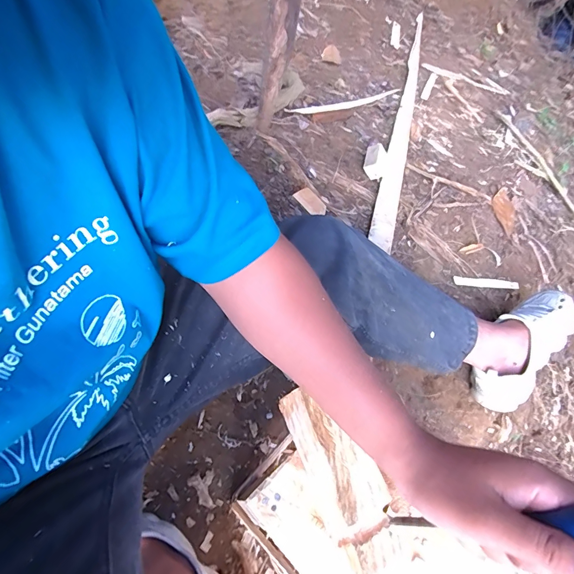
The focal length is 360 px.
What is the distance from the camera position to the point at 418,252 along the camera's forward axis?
818mm

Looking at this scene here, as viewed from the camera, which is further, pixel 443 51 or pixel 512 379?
pixel 443 51

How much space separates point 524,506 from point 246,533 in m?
0.41

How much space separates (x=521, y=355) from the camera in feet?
2.13

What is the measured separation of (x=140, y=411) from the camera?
37.5 cm

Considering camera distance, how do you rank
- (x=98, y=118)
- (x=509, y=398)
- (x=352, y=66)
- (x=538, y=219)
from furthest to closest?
1. (x=352, y=66)
2. (x=538, y=219)
3. (x=509, y=398)
4. (x=98, y=118)

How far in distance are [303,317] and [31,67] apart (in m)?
0.23

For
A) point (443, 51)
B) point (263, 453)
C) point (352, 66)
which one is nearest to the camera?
point (263, 453)

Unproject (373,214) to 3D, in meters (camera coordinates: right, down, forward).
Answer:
(0.197, -0.165, 0.827)

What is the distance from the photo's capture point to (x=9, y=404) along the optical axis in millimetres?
189

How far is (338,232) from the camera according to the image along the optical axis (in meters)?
0.53

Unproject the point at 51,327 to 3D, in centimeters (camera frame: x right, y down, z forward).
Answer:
(-15.1, 2.6, 23.3)

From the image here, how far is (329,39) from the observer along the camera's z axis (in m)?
1.34

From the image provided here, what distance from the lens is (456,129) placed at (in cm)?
113.8

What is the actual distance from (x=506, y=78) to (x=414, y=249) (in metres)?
1.72

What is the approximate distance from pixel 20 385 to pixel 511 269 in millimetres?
955

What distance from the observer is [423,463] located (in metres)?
0.26

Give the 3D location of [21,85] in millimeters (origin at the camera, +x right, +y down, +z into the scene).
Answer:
(-129, -98, 176)

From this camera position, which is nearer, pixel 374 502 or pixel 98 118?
pixel 98 118

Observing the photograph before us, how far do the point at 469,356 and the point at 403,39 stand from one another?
4.625 feet

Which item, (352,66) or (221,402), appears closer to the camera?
(221,402)

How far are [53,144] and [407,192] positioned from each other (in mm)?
845

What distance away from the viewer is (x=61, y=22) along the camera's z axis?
177 mm
